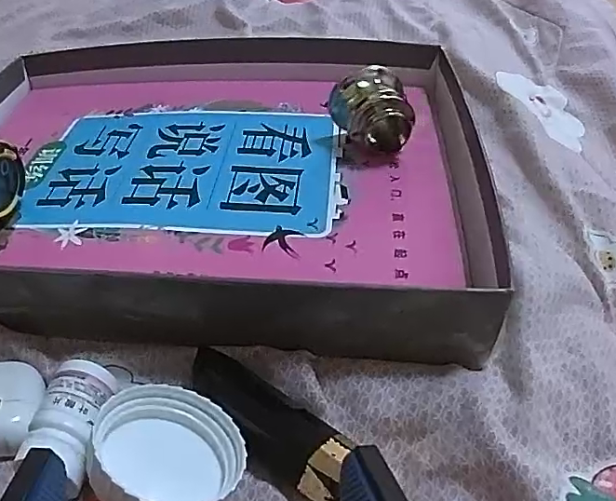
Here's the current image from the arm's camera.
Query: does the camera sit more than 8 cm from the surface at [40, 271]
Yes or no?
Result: Yes
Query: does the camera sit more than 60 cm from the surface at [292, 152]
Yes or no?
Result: No
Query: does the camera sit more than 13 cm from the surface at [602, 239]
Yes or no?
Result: Yes
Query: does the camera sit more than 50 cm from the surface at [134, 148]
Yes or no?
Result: No
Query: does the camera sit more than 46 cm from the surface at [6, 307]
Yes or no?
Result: No
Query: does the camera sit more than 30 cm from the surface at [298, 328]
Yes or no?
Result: No
